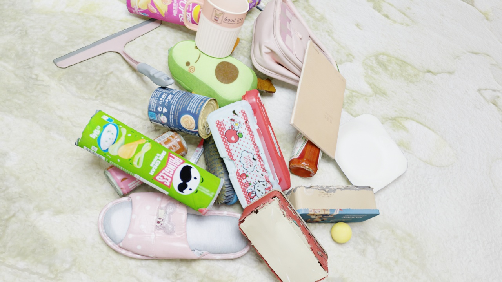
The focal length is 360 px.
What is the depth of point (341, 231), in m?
0.694
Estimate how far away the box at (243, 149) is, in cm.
67.0
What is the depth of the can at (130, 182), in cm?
66.0
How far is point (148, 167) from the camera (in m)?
0.561
